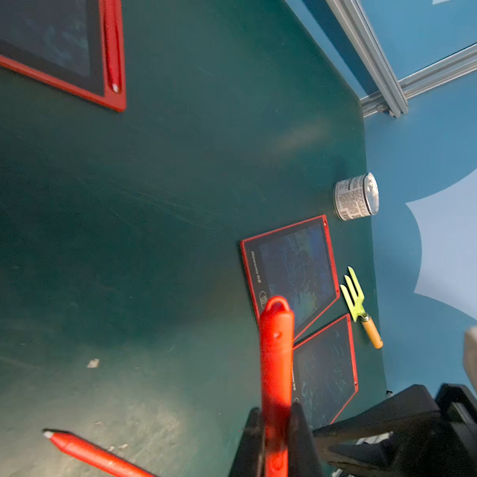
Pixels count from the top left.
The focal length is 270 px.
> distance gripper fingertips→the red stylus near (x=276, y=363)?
Estimated at 27 mm.
